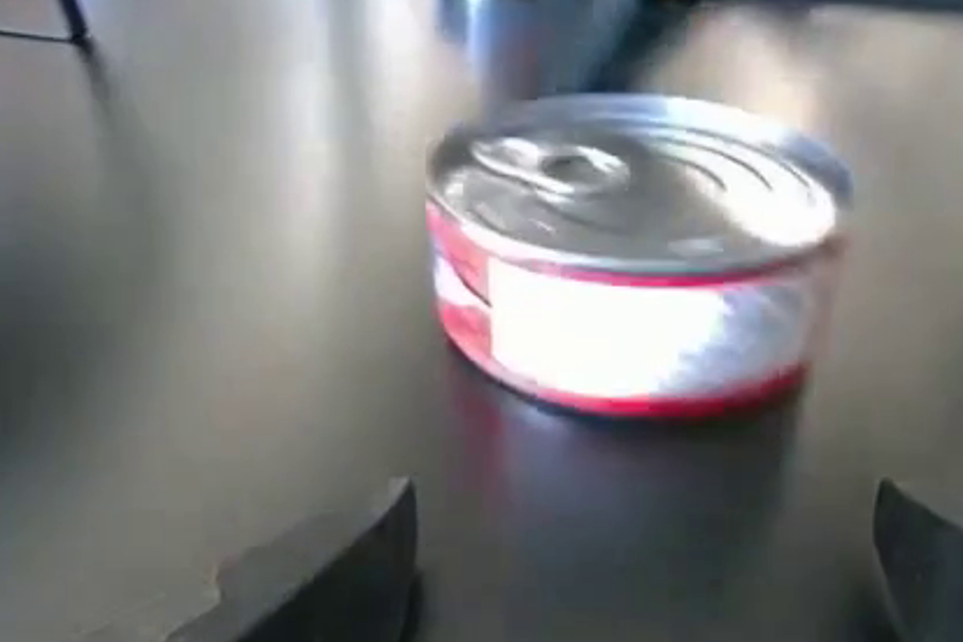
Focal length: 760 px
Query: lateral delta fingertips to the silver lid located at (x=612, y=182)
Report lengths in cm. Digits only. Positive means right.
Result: -0.5
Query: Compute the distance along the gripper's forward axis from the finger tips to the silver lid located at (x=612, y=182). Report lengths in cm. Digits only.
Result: 4.1
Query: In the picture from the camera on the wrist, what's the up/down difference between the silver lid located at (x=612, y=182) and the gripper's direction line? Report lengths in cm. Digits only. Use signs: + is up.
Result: 4.2
